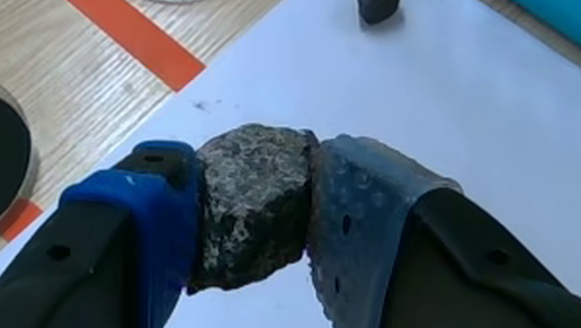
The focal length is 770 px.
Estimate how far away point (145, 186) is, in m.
0.119
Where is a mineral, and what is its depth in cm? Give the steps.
Position in the image: (252, 192)
Edges: (249, 283), (258, 123)
Apparent span = sqrt((258 - 249)^2 + (283 - 123)^2) = 160 px
Physical span ≈ 3.0 cm
Distance from the camera = focal length * physical span / apparent span = 770 * 3.0 / 160 = 14.4 cm
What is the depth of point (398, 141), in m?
0.333
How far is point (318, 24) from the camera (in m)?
0.360
